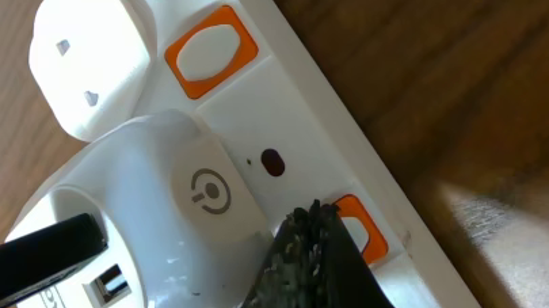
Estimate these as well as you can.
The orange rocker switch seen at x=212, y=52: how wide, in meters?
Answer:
about 0.015 meters
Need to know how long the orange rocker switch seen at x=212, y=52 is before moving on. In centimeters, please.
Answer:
about 2.2 centimeters
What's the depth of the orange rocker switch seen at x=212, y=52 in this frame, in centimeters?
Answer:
about 10.8 centimeters
